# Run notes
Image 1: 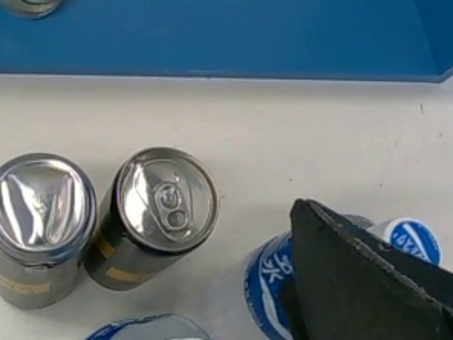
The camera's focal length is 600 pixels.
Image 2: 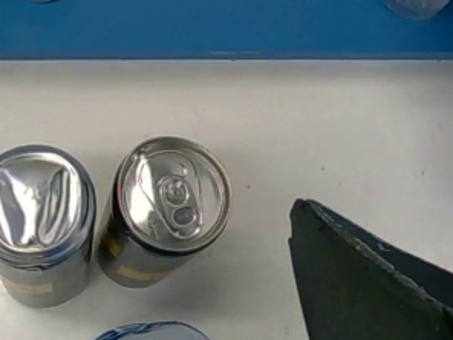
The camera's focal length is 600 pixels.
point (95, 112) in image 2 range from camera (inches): 17
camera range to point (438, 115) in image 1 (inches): 23
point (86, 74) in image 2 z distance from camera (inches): 17
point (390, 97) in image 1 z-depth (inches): 23
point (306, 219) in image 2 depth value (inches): 6
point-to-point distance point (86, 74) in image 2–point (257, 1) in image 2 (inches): 6
